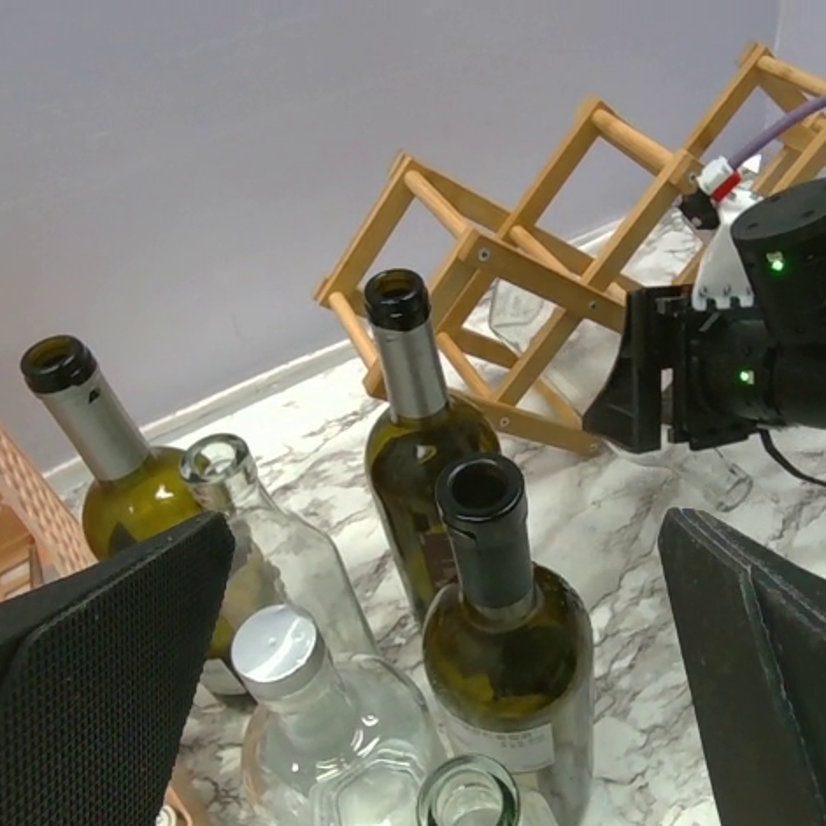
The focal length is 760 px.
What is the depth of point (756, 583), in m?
0.104
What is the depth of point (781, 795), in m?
0.096
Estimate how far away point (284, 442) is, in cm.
68.6
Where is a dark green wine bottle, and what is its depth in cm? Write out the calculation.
Pixel: (430, 428)
Endpoints: (367, 447), (498, 446)
Apparent size = sqrt((498 - 367)^2 + (447 - 446)^2) = 131 px
Physical size ≈ 6.9 cm
Depth = focal length * physical size / apparent size = 760 * 6.9 / 131 = 40.0 cm
